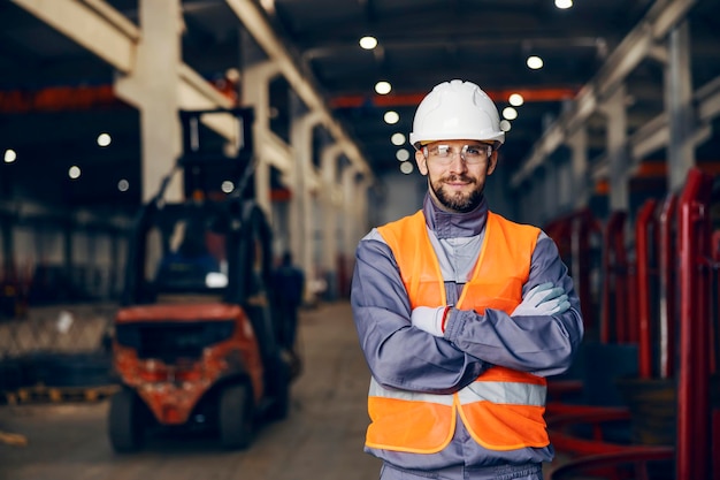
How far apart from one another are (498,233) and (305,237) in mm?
25362

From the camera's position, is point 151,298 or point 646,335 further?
point 151,298

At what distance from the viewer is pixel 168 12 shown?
13.5 meters

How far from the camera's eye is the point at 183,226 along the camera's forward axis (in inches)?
318

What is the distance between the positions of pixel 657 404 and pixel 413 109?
2864mm

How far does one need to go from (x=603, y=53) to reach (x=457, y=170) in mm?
17523

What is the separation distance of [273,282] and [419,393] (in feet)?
21.9

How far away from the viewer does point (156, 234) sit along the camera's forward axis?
811 cm

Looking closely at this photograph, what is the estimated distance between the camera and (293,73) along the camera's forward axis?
72.2 feet

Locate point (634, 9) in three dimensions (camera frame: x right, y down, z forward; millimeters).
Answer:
(4378, -3671, 13664)

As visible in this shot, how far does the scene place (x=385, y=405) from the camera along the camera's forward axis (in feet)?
8.37

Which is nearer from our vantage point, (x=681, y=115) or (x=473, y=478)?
(x=473, y=478)

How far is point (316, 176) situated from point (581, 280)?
24.2 m

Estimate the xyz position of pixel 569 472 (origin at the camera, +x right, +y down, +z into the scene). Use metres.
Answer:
(1.10, 1.22, 4.50)

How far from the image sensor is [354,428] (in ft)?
27.2

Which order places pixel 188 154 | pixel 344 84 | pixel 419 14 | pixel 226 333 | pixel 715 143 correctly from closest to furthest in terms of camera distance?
pixel 226 333 → pixel 188 154 → pixel 419 14 → pixel 344 84 → pixel 715 143

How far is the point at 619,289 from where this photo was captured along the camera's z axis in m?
7.83

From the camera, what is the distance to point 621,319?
26.2 feet

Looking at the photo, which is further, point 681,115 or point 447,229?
point 681,115

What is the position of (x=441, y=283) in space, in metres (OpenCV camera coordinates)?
(0.24, 0.13, 2.57)

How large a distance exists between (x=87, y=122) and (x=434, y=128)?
1690cm

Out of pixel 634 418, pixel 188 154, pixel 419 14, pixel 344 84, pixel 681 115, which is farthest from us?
pixel 344 84

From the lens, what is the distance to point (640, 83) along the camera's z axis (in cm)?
2450
